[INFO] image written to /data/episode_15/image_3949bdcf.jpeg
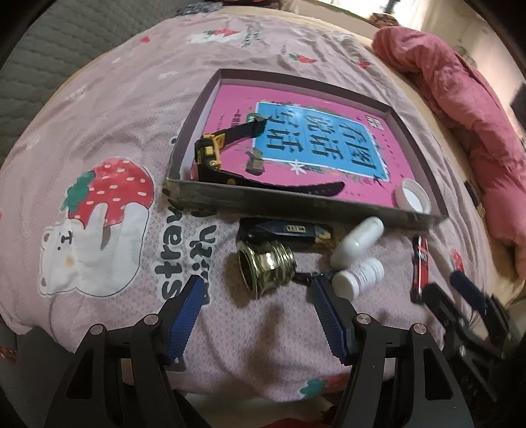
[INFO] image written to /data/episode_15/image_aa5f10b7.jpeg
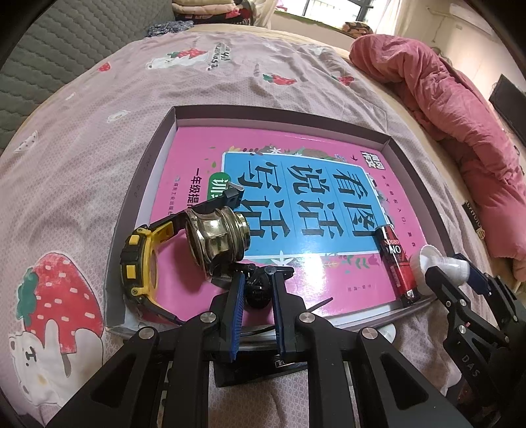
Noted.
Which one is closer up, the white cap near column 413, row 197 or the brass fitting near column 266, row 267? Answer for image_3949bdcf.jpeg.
brass fitting
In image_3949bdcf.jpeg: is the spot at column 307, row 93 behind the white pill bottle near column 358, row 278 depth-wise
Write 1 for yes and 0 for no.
1
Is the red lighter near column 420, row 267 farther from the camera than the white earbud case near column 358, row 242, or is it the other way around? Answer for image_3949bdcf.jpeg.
red lighter
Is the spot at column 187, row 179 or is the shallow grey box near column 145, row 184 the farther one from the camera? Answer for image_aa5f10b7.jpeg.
spot at column 187, row 179
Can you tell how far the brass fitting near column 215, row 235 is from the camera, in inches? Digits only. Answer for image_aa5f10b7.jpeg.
4.3
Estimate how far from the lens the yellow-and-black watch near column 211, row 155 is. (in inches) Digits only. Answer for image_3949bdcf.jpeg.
5.5
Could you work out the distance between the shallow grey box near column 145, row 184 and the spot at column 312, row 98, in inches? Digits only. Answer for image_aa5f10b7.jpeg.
13.0
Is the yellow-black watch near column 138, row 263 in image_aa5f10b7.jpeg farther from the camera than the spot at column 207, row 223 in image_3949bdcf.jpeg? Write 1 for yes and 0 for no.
0
